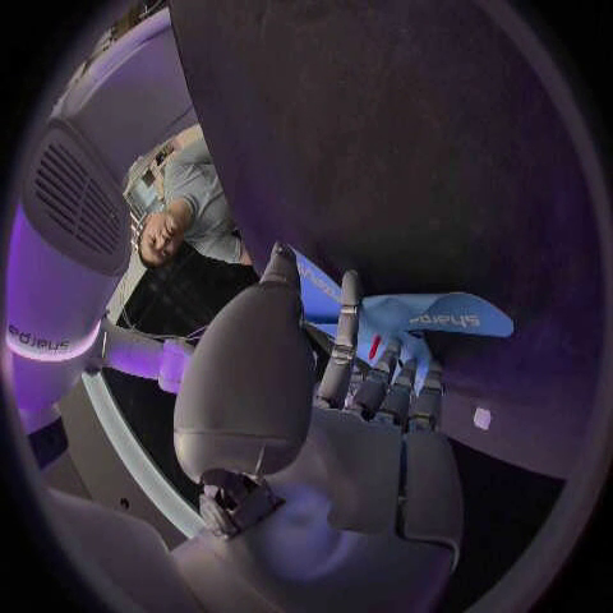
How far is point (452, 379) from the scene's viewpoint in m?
0.142

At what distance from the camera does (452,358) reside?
0.405 ft

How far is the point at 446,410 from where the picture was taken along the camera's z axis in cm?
19.8

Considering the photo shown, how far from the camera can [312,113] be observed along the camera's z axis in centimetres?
7.4
